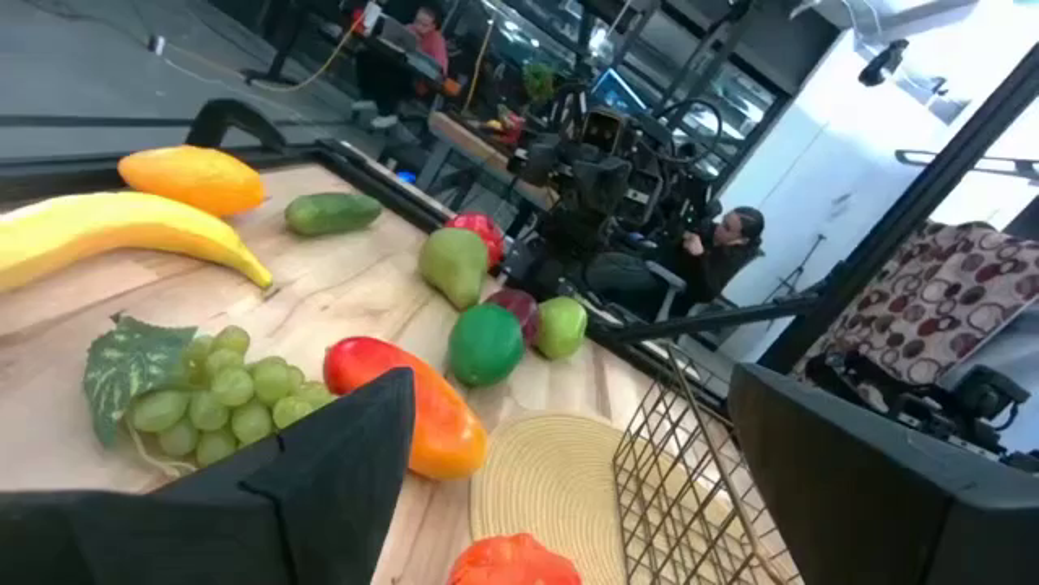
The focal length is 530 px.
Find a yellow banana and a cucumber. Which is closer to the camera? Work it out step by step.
Yellow banana: pixel (59, 229), depth ≈ 29.6 cm
Cucumber: pixel (322, 213), depth ≈ 53.3 cm
Compare the depths: 29.6 < 53.3
Answer: yellow banana
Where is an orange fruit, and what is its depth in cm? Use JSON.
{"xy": [197, 176], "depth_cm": 41.7}
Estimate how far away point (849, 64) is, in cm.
450.4
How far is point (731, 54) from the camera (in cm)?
461.1
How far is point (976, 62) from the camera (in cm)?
396.6
